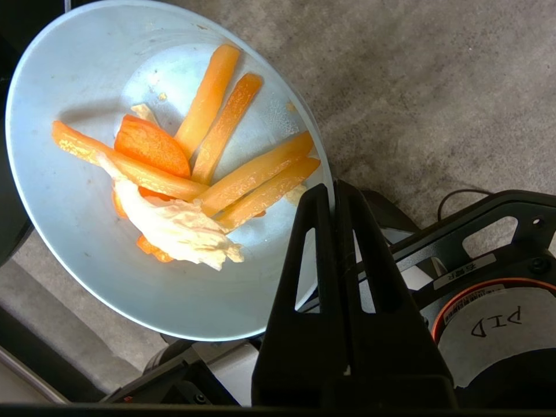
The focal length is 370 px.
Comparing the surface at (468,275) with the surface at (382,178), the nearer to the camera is the surface at (468,275).
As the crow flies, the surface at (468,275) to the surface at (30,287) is 1.177 meters.
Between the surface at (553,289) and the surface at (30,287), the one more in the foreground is the surface at (553,289).
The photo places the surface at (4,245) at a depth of 0.406 meters.
